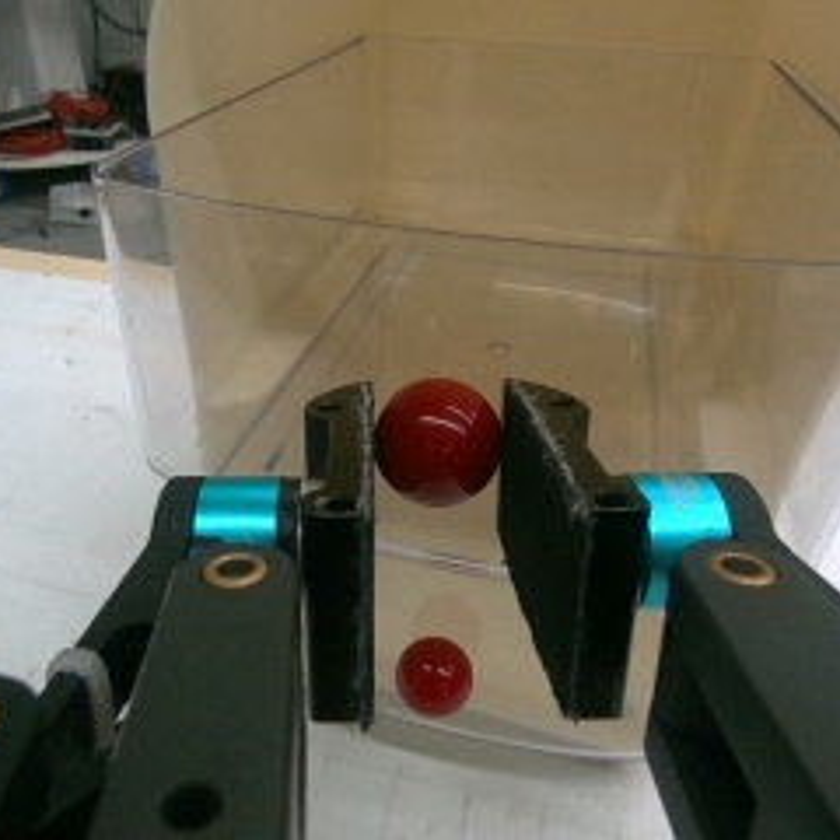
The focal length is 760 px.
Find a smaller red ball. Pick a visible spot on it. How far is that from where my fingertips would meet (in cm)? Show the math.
Where the fingertips would meet: at (419, 463), depth ~ 11.2 cm
Smaller red ball: at (432, 677), depth ~ 16.4 cm
Forward = object depth - fingertip depth = 16.4 - 11.2 = 5.2 cm
Right of the fingertips ~ 0.7 cm
Down from the fingertips ~ 4.9 cm
Total distance = sqrt(forward**2 + right**2 + down**2) = sqrt(5.2**2 + 0.7**2 + 4.9**2) = 7.2 cm
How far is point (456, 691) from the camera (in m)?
0.164
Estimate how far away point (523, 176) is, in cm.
28.3
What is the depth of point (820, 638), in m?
0.059
